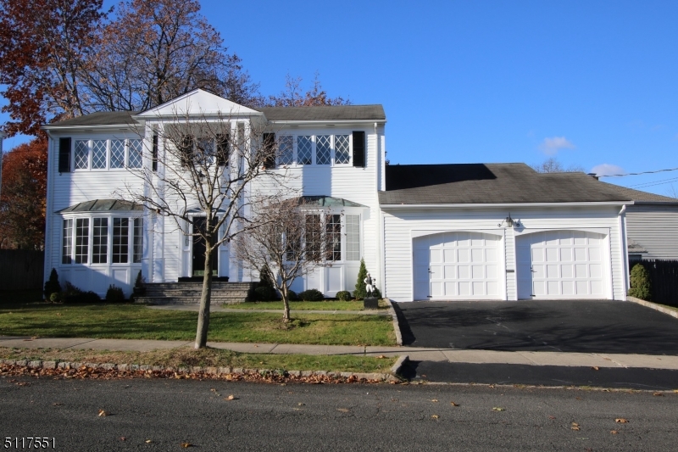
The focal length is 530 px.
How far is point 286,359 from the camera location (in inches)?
365

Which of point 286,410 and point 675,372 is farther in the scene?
point 675,372

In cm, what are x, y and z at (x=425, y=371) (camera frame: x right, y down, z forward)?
(145, 243, 890)

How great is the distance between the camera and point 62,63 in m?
28.4

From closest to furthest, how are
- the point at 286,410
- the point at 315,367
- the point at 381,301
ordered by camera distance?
the point at 286,410
the point at 315,367
the point at 381,301

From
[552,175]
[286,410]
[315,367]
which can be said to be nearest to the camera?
[286,410]

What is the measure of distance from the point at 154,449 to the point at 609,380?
7094mm

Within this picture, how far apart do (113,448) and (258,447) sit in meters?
1.35

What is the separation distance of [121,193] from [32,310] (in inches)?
197

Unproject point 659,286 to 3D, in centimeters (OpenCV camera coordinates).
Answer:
(1095, 205, 1819)

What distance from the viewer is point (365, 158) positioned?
1898 cm

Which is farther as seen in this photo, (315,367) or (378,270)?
(378,270)

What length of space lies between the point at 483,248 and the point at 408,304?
3.13 metres

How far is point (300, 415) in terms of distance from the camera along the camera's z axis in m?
6.24

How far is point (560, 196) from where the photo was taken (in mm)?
17625

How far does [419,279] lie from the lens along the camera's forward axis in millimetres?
17406

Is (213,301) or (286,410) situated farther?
(213,301)

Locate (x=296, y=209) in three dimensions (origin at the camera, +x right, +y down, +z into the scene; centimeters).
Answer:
(-111, -42, 1385)

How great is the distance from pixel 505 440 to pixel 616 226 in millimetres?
14027

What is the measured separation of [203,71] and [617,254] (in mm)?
23062

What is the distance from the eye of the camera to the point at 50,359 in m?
9.01

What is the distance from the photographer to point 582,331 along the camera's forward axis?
509 inches

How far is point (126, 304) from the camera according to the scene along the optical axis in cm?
1758
